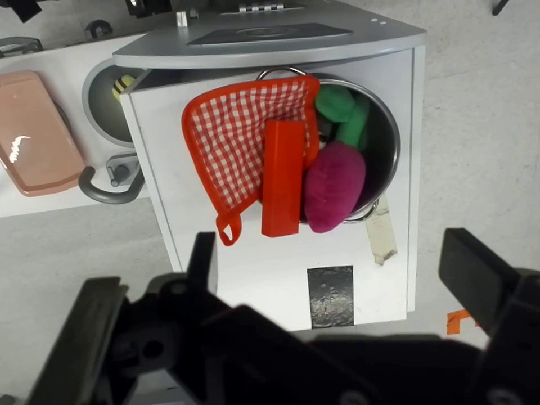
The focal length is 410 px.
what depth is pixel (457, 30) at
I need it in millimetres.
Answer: 1076 mm
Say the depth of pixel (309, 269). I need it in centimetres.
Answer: 43.7 cm
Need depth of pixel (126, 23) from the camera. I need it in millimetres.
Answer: 1056 mm
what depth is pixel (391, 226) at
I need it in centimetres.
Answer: 41.2 cm
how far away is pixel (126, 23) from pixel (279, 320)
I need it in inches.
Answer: 36.2 in
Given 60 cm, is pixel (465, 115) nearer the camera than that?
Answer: no
